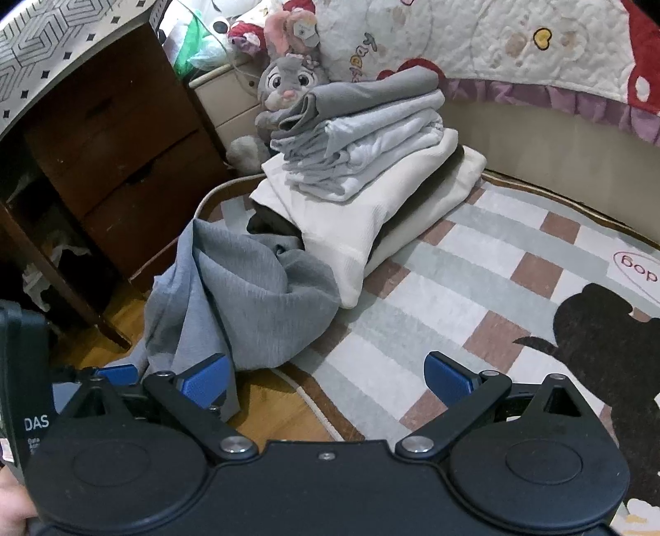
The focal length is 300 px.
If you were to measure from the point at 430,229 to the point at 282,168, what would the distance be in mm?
278

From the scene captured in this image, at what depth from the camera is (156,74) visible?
0.431 metres

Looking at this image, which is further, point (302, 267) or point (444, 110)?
point (444, 110)

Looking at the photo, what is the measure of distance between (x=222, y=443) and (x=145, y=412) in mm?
40

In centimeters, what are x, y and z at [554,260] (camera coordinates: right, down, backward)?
(34.5, -4.2, -36.6)

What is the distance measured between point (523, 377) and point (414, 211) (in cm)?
29.8

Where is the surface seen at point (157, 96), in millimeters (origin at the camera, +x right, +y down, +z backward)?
(-342, -388, -456)

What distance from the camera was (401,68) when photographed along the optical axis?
538 millimetres

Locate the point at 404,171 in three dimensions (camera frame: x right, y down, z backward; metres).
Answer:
(0.108, -0.162, -0.393)

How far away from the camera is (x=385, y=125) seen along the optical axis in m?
0.359

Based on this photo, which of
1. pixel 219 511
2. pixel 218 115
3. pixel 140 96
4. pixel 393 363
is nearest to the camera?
pixel 219 511

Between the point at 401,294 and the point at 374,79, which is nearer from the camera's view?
the point at 401,294

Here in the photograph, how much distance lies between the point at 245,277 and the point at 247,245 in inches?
1.54

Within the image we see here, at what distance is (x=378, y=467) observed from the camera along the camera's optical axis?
51 millimetres

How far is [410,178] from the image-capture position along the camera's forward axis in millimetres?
396

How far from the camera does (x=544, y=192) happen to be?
1.526 ft

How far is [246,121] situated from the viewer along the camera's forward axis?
31.54 inches

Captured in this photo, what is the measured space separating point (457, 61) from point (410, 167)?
0.293 metres

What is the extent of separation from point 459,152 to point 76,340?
1051 millimetres

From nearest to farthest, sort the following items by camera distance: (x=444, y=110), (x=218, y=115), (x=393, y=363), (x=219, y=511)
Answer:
(x=219, y=511) → (x=393, y=363) → (x=444, y=110) → (x=218, y=115)

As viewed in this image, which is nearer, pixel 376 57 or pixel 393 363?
pixel 393 363

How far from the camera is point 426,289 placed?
1.355ft

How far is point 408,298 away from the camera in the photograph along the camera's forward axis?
0.414m
